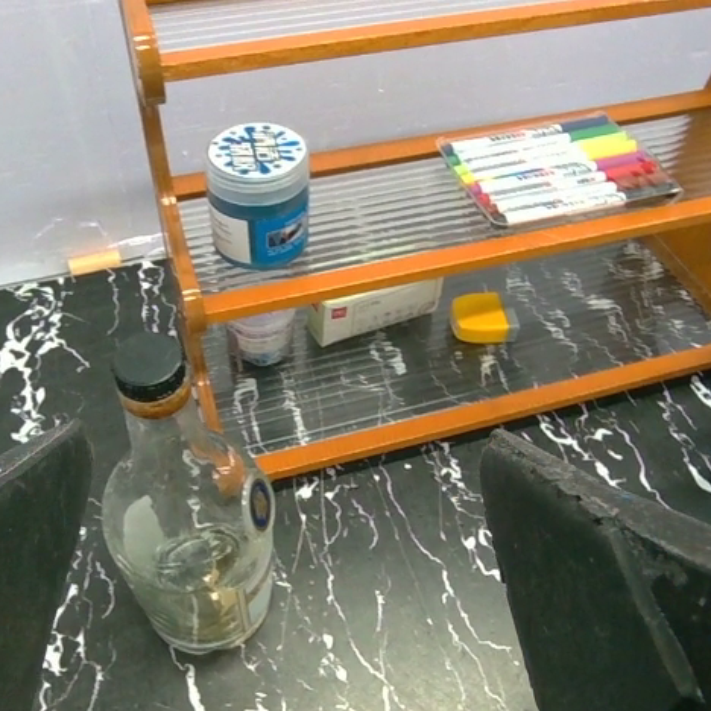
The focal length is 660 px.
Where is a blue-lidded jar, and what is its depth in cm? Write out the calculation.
Position in the image: (257, 157)
Opposite edges: (258, 123), (258, 268)
Apparent size = 268 - 123 = 145 px
Actual size ≈ 8.9 cm
Depth = focal length · actual size / apparent size = 660 · 8.9 / 145 = 40.5 cm
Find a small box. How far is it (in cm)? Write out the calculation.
Position in the image: (345, 316)
Opposite edges: (308, 328), (441, 287)
Apparent size = √((441 - 308)² + (328 - 287)²) = 139 px
Actual size ≈ 11.9 cm
Depth = focal length · actual size / apparent size = 660 · 11.9 / 139 = 56.5 cm
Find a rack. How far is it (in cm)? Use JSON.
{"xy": [310, 410], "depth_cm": 54.2}
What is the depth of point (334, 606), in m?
0.443
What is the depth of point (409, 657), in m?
0.424
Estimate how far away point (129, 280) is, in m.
0.638
